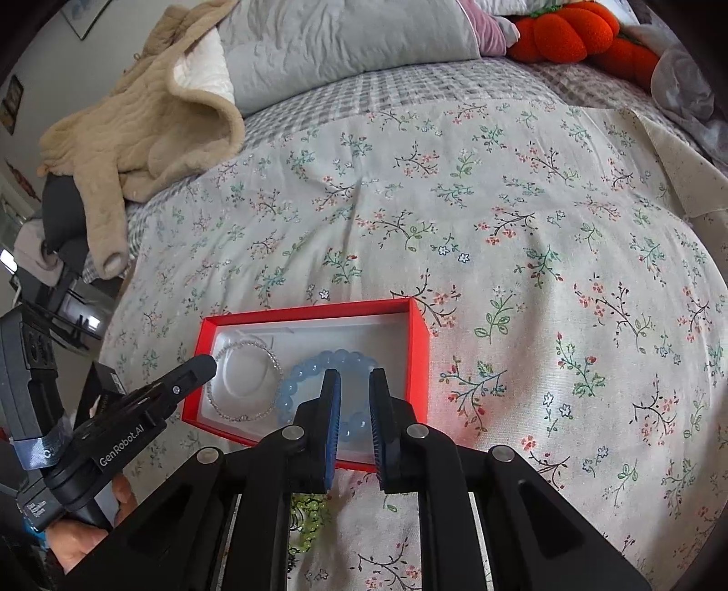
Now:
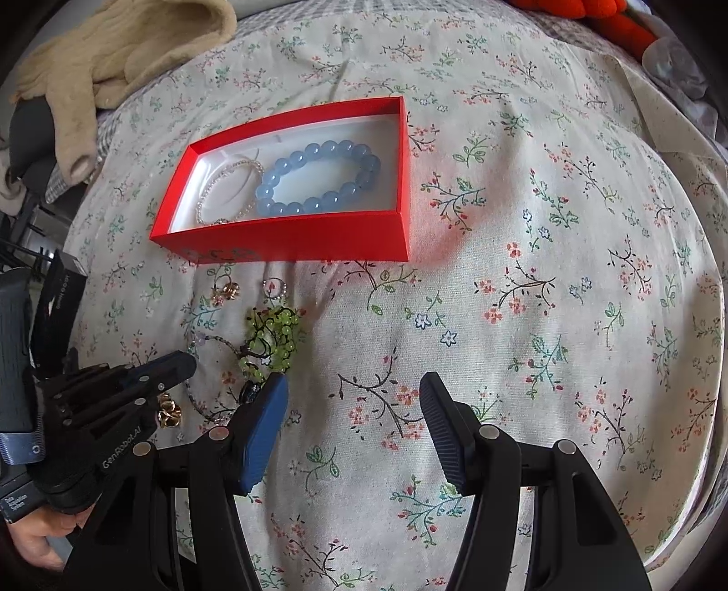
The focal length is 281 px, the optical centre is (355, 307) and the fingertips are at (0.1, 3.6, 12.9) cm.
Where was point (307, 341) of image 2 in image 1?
[333, 524]
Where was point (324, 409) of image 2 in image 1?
[346, 576]
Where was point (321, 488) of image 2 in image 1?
out of view
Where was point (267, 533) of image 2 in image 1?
out of view
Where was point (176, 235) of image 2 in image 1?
[205, 425]
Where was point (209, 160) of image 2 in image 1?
[228, 336]
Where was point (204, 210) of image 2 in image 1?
[229, 398]
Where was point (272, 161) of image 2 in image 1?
[288, 362]
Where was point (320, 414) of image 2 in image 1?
[342, 579]
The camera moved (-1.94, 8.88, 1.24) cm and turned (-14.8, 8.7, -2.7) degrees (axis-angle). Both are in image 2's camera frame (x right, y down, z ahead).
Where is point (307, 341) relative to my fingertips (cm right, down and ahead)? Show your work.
In image 1: (333, 524)
Lens distortion: too large to triangulate
Depth ≈ 17.1 cm
Right of the camera = (x − centre x) × depth / focal length = (307 − 355) × 17.1 / 281 = -2.9 cm
Down from the camera = (y − centre y) × depth / focal length = (341 − 307) × 17.1 / 281 = 2.1 cm
Offset = (right, down, depth) − fingertips = (-2.9, 2.1, 17.1) − (0.1, 3.6, 12.9) = (-3.0, -1.5, 4.2) cm
Would closing now pinch that exact spot? no
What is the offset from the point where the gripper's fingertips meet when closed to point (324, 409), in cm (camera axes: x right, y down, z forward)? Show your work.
In image 1: (346, 576)
Lens distortion: too large to triangulate
Depth ≈ 15.7 cm
Right of the camera ≈ -1.8 cm
Down from the camera ≈ 6.0 cm
Offset = (right, down, depth) − fingertips = (-1.8, 6.0, 15.7) − (0.1, 3.6, 12.9) = (-1.9, 2.4, 2.8) cm
Would closing now pinch that exact spot? no
